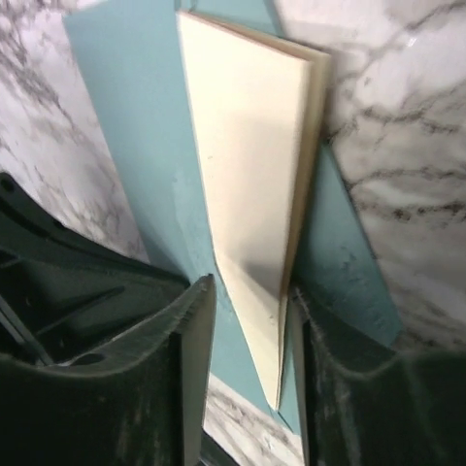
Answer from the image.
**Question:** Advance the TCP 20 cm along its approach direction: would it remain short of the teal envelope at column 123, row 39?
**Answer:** no

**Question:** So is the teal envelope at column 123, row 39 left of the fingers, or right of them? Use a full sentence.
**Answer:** To reach the teal envelope at column 123, row 39, the hand has to go left.

